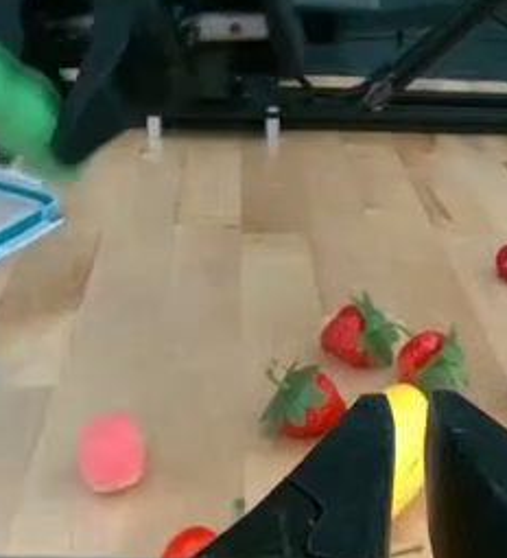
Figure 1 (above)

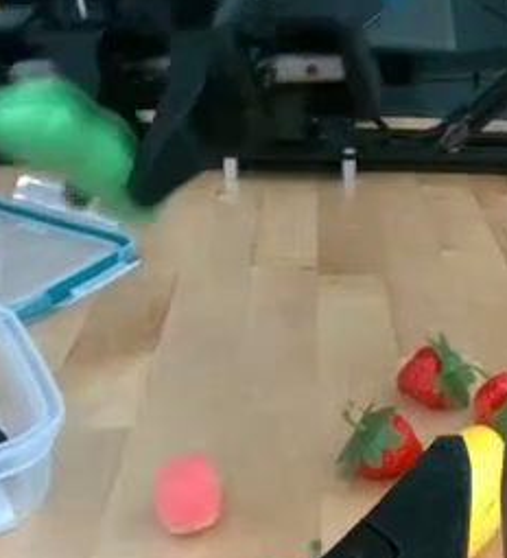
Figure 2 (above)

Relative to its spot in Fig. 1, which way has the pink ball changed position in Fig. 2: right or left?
right
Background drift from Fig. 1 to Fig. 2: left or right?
right
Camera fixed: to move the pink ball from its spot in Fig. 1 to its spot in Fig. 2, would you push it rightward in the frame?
yes
